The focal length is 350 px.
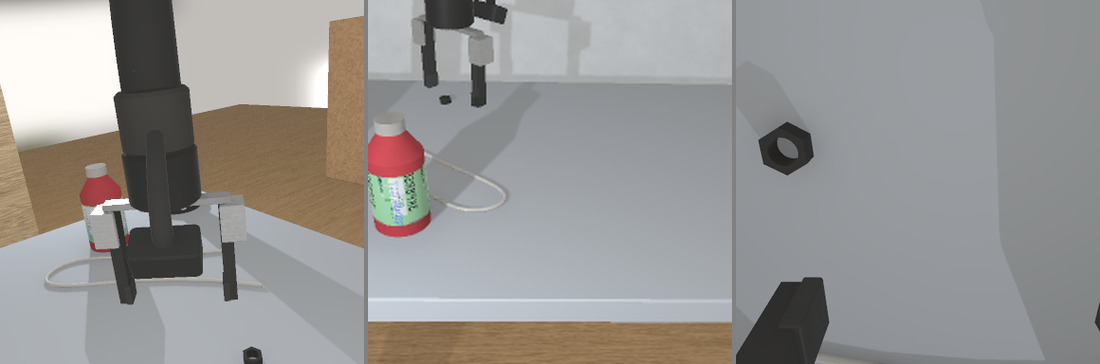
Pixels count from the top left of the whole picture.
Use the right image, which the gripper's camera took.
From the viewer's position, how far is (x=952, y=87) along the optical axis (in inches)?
4.91

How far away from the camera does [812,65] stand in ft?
0.408

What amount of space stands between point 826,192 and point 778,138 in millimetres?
28

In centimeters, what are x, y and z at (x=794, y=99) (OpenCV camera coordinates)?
(-4.5, -3.0, 12.9)

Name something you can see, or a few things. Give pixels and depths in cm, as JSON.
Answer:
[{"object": "nut", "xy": [778, 157], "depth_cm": 13.5}]

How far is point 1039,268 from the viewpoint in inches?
6.13

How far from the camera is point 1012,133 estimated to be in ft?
0.429

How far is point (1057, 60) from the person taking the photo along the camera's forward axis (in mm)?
119

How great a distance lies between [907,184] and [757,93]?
6.4 cm

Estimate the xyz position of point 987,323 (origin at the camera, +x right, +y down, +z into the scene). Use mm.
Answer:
(35, 71, 171)

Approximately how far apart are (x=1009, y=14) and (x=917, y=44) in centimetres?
3.2

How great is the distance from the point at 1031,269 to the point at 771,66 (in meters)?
0.135

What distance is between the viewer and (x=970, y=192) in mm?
142

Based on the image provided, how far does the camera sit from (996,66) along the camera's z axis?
121mm

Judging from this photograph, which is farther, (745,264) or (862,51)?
(745,264)

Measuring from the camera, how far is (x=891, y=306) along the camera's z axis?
168 millimetres

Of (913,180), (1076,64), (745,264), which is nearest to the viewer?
(1076,64)
